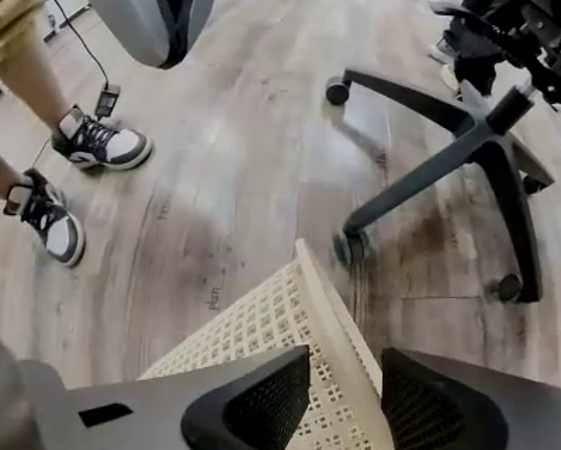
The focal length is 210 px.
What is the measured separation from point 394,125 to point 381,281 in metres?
0.41

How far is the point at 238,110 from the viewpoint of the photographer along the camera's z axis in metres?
0.52

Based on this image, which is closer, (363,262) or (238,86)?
(363,262)

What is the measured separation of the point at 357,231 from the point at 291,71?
55.0 cm

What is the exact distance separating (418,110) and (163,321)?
635mm

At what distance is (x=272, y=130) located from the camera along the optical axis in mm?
486

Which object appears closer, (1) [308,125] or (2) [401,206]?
(2) [401,206]

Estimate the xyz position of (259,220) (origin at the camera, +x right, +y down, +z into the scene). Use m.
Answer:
(-0.040, -0.009, 0.408)

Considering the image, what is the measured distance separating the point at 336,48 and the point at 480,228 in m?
0.75

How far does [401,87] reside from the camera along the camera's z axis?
347 millimetres

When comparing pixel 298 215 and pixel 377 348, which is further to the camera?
pixel 298 215

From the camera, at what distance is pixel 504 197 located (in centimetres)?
24.8

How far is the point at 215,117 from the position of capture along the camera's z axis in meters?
0.52

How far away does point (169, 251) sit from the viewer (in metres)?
0.40

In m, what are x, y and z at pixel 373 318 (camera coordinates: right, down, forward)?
(0.154, 0.164, 0.319)

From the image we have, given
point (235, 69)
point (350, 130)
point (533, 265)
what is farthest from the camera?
point (235, 69)

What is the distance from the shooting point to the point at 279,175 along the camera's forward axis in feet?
1.44

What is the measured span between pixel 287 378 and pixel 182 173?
0.47 metres

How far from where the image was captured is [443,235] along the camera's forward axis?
0.35 meters

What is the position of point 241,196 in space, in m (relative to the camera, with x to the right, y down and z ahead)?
(-0.078, -0.056, 0.429)

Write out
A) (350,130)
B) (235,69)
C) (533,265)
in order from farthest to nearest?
(235,69) > (350,130) > (533,265)

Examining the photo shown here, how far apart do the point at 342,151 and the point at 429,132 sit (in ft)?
0.89

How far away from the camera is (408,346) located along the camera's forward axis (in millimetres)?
289
